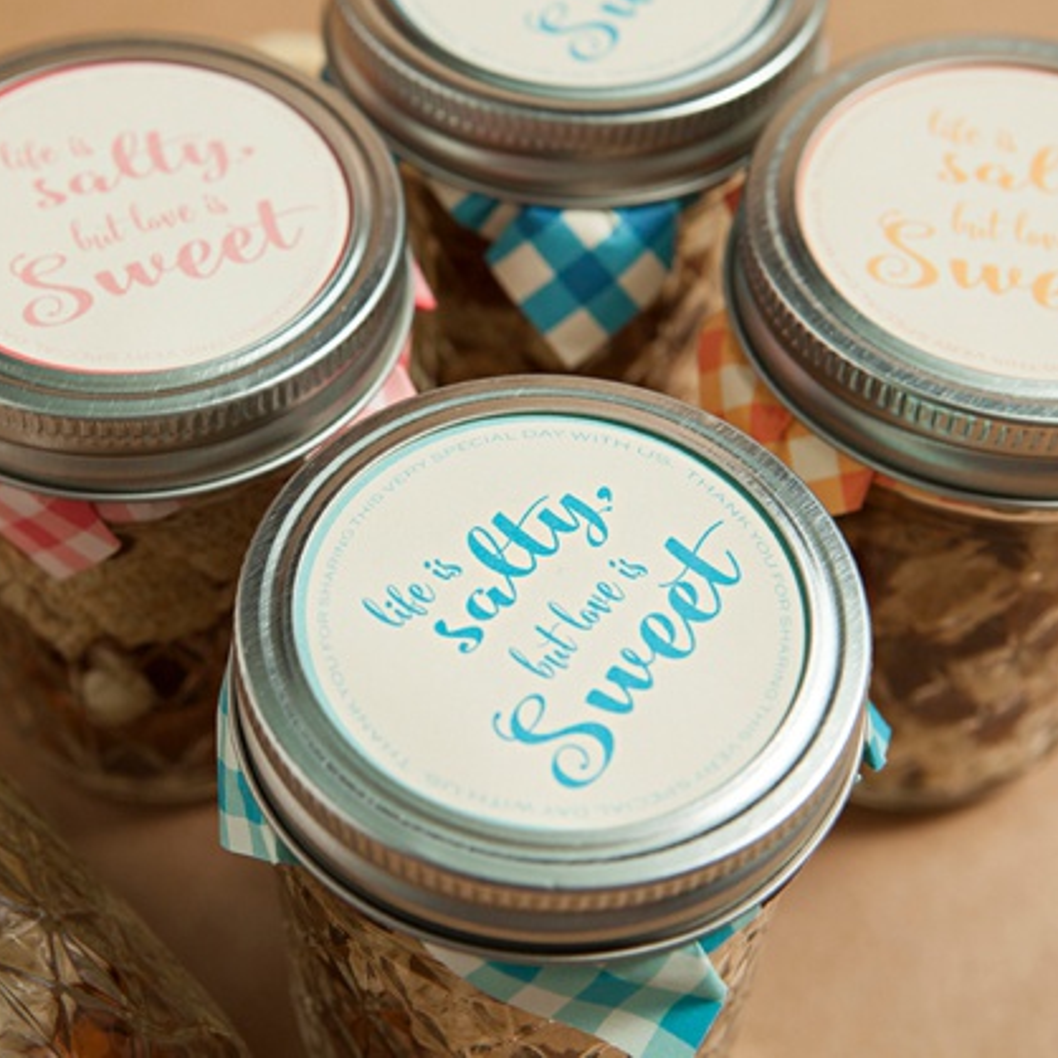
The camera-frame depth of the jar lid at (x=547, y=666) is 11.9 inches.
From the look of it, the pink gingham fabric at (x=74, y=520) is 13.3 inches from the camera.
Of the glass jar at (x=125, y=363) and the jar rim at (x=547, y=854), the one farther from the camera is the glass jar.
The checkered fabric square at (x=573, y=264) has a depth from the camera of 14.5 inches.
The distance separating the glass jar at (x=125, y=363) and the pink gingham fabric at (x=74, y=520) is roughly 0.8 inches.
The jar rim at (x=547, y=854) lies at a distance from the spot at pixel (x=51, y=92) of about 5.4 inches.
